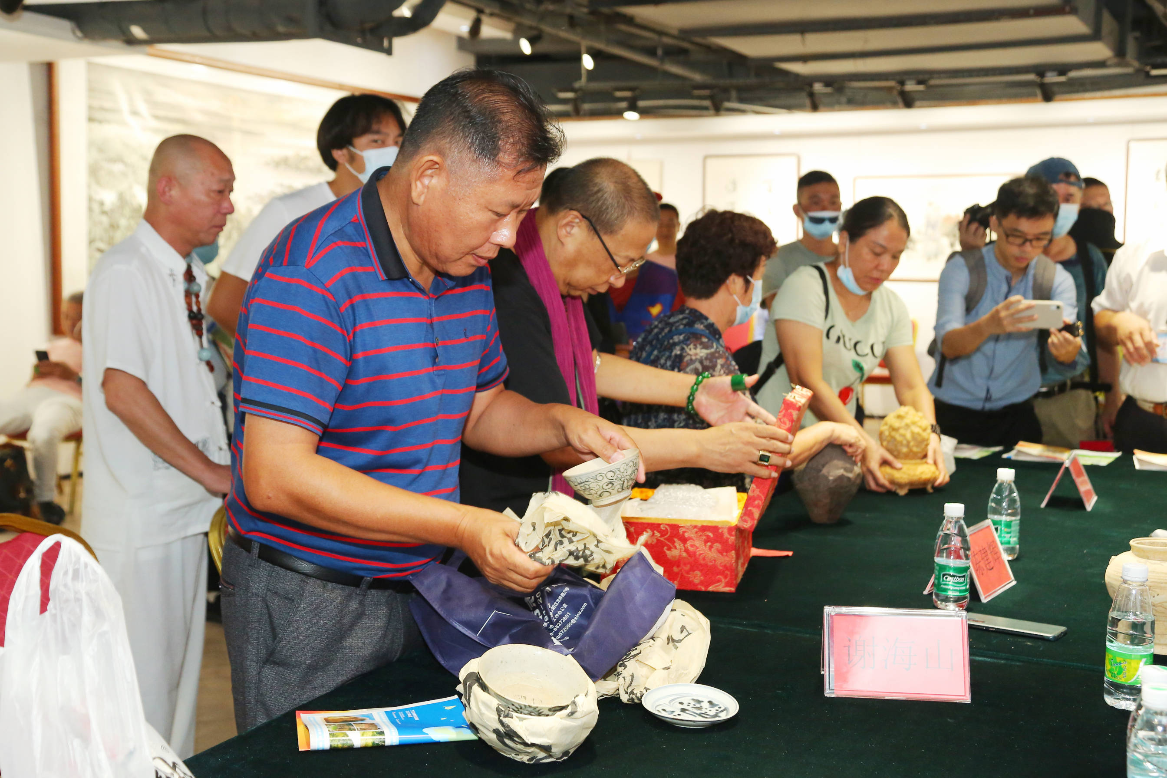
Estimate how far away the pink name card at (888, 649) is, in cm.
150.6
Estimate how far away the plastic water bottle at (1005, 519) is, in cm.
231.8
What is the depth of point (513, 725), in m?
1.209
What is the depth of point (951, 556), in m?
1.856
